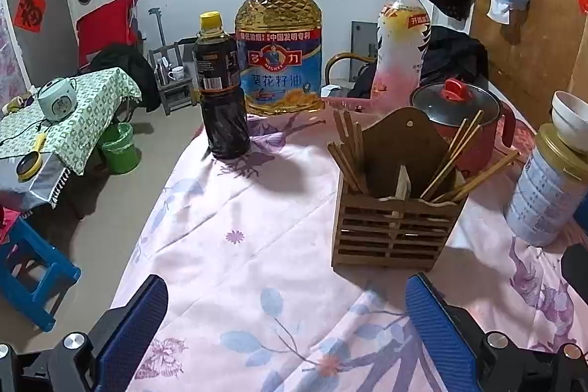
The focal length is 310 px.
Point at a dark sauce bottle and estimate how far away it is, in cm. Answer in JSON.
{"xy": [224, 114], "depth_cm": 50.3}
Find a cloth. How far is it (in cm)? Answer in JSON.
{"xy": [73, 138], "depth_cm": 124.3}
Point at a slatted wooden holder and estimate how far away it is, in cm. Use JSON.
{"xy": [389, 232], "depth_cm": 34.0}
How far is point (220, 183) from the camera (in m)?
0.516
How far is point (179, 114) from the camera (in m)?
2.243
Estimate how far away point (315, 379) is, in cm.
28.5
